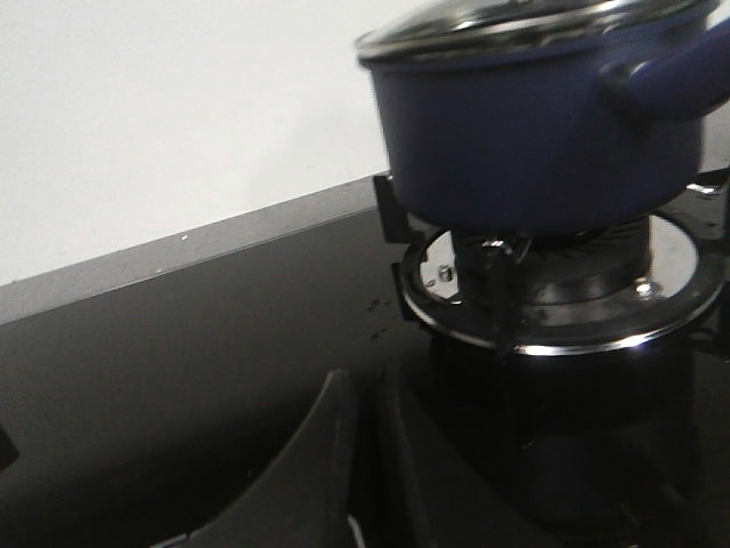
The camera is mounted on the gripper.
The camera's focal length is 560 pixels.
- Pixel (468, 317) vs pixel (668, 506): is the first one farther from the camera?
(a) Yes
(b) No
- (a)
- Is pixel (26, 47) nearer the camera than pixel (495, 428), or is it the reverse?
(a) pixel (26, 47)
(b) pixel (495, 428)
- (b)
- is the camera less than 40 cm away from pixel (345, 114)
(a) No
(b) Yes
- (a)
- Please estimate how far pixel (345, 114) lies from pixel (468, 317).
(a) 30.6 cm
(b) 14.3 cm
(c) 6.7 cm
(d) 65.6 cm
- (a)
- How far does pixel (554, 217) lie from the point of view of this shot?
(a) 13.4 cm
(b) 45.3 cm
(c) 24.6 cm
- (c)
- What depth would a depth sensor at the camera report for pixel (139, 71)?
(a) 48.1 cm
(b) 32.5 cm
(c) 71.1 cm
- (a)
